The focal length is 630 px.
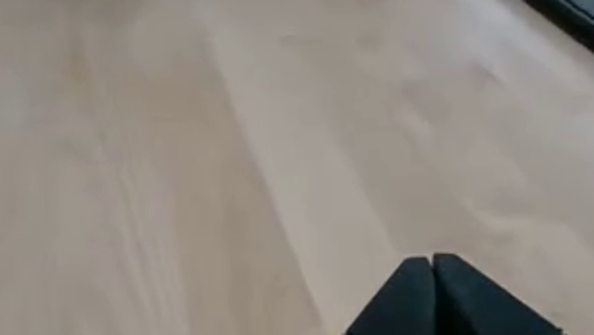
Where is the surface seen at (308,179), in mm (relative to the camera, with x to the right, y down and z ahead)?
(7, 6, 316)

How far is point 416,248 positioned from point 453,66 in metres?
0.199

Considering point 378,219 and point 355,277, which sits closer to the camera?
point 355,277

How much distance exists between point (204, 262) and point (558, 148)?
0.744 ft

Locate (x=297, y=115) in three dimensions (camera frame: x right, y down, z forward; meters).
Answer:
(0.001, -0.030, 0.362)

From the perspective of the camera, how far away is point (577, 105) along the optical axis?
41.4 centimetres

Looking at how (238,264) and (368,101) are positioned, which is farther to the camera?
(368,101)

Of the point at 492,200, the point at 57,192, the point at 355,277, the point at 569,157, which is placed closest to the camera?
the point at 355,277

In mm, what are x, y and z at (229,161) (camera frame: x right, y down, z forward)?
(-33, -3, 320)

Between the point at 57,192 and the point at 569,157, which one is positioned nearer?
the point at 57,192

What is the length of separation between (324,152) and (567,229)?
0.433ft

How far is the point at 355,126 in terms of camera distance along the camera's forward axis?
0.360 meters

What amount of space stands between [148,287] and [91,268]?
0.080ft

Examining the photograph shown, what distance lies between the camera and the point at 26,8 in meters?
0.429

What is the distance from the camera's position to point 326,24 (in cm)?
47.0

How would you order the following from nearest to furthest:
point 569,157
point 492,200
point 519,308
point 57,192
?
1. point 519,308
2. point 57,192
3. point 492,200
4. point 569,157

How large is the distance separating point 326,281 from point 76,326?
0.312ft

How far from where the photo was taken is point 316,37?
0.449 m

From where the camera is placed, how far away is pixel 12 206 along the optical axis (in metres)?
0.280

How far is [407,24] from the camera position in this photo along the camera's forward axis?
489mm

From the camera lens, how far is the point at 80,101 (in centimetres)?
34.8

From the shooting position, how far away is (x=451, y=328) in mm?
81

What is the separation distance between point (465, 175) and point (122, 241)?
6.92 inches
